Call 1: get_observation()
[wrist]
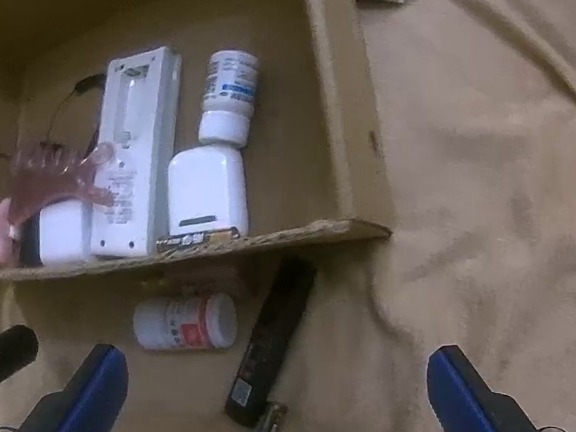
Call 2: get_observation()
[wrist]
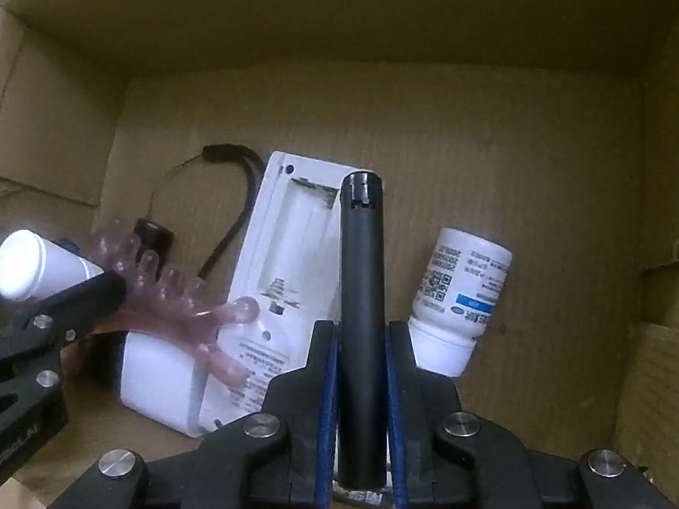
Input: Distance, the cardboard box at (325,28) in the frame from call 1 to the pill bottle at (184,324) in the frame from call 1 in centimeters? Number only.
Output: 14.2
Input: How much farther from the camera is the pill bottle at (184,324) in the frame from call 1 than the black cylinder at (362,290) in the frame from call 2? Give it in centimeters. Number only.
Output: 7.9
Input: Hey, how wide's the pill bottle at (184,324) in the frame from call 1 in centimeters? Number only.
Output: 2.4
